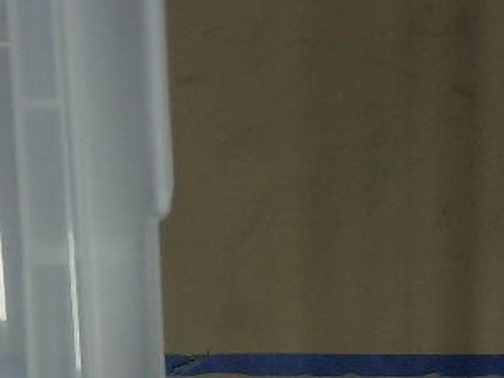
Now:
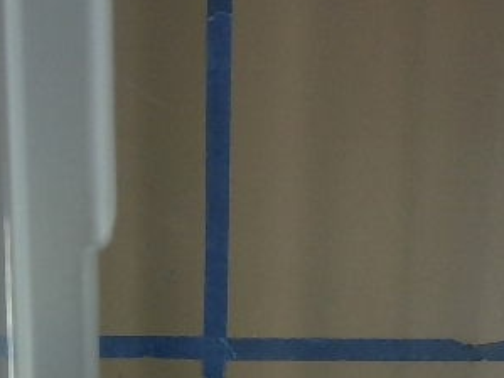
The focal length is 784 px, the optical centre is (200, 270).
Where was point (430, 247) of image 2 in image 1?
out of view
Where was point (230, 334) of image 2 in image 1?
out of view
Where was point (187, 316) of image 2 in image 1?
out of view
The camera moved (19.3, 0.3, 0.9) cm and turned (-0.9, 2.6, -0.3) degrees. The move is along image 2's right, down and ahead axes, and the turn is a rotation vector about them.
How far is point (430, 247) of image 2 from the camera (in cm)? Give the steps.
In image 1: out of view, so can't triangulate
Depth by eye ≈ 32.9 cm
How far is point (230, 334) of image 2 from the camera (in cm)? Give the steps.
In image 1: out of view, so can't triangulate
Depth by eye ≈ 33.4 cm
